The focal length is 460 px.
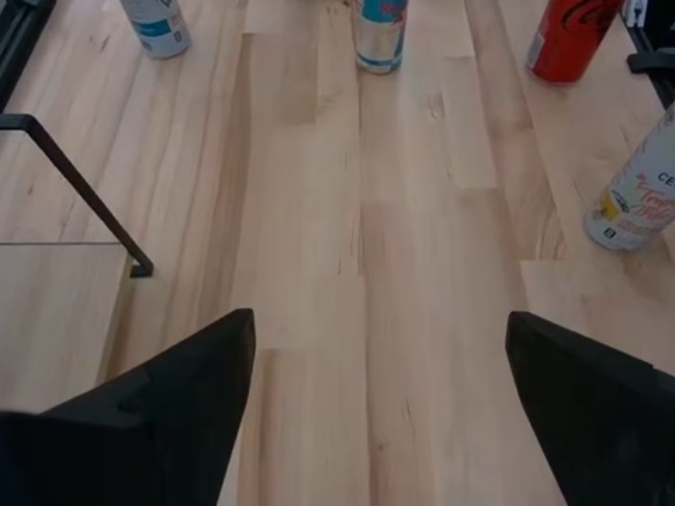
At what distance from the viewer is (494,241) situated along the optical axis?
0.413 m

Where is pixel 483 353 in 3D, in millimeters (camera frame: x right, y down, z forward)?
(118, 81, 363)

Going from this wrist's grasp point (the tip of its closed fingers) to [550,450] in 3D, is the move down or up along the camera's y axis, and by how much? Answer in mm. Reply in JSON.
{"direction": "down", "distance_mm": 19}

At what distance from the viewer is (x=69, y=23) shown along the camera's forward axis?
22.71 inches

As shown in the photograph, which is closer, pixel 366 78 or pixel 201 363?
pixel 201 363

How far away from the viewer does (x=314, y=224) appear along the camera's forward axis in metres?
0.424

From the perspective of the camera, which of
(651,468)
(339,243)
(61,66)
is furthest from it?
(61,66)

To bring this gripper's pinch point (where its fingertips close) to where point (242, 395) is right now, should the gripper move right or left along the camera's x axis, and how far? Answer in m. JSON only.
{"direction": "left", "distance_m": 0.033}

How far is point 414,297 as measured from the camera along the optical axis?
0.387m

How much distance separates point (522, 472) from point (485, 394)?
0.059 metres

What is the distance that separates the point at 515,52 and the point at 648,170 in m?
0.280

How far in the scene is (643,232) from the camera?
367 mm

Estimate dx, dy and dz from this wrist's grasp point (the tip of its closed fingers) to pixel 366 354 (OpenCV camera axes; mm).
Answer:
(10, 62, 255)

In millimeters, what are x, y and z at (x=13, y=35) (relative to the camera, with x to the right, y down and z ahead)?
(-382, -256, 546)

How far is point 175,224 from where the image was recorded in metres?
0.427

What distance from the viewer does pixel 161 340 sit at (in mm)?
373

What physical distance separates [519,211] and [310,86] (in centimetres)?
26.6

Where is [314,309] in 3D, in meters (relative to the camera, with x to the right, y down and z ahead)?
(-0.019, 0.048, 0.384)

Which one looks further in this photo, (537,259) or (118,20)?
(118,20)

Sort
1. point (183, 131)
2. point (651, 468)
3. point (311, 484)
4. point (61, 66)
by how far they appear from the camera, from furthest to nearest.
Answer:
point (61, 66) > point (183, 131) > point (311, 484) > point (651, 468)

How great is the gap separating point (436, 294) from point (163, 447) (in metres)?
0.345

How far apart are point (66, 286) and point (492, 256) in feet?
1.148

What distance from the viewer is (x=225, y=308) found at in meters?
0.385

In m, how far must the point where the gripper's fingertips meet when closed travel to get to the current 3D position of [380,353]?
0.264

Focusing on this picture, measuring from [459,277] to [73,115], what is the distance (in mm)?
438

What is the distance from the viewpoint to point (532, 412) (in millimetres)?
95

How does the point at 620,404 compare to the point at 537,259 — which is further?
the point at 537,259
